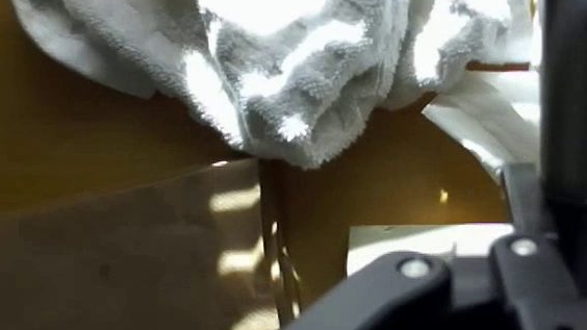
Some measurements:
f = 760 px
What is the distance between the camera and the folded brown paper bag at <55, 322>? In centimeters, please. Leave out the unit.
34.8
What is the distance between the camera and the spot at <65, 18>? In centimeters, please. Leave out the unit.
35.3
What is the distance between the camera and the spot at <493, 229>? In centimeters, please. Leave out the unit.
29.5
